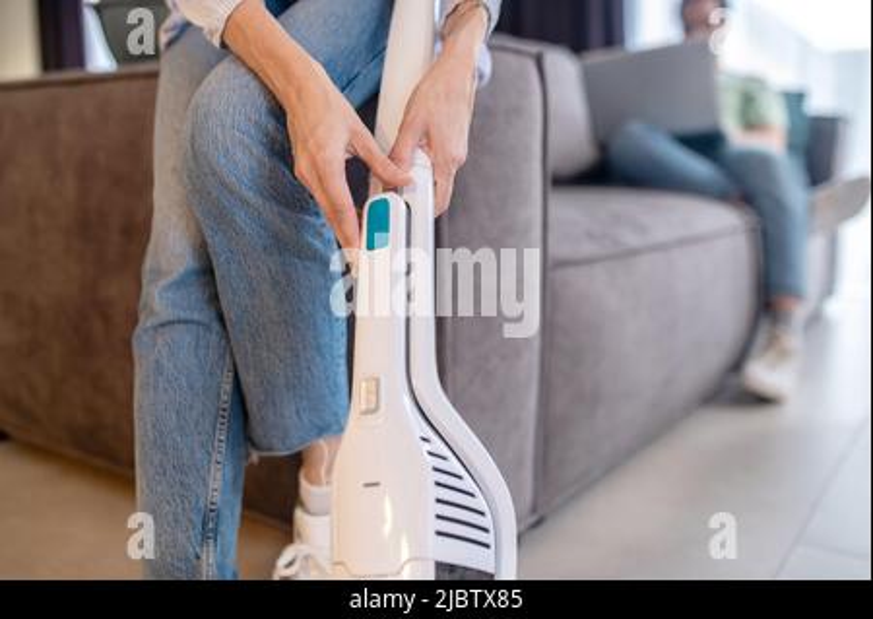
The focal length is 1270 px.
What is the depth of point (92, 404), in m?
1.966
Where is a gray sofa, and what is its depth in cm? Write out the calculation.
Position in the image: (596, 290)
Edges: (569, 53), (604, 472)
Span in the image = √((604 - 569)² + (472 - 53)²) = 420 px
Real span ≈ 72.8 cm
Distance from the camera = focal length × real span / span in the image = 1270 × 72.8 / 420 = 220.1 cm
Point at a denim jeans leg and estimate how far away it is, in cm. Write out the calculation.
Position in the image: (185, 359)
Edges: (177, 41), (193, 577)
Span in the image = √((193 - 177)² + (577 - 41)²) = 536 px
Real span ≈ 66.4 cm
Distance from the camera = focal length × real span / span in the image = 1270 × 66.4 / 536 = 157.3 cm
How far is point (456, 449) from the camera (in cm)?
139.7
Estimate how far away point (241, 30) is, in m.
1.477
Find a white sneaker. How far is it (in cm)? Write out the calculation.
Position in the image: (775, 367)
Edges: (761, 396), (790, 332)
Span in the image = √((790 - 761)² + (396 - 332)²) = 70 px
Real span ≈ 16.0 cm
Distance from the camera = focal length × real span / span in the image = 1270 × 16.0 / 70 = 290.3 cm
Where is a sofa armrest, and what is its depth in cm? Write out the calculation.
Position in the image: (493, 228)
Edges: (505, 49), (520, 519)
Span in the image = √((520 - 505)² + (519 - 49)²) = 470 px
Real span ≈ 66.1 cm
Distance from the camera = focal length × real span / span in the image = 1270 × 66.1 / 470 = 178.6 cm
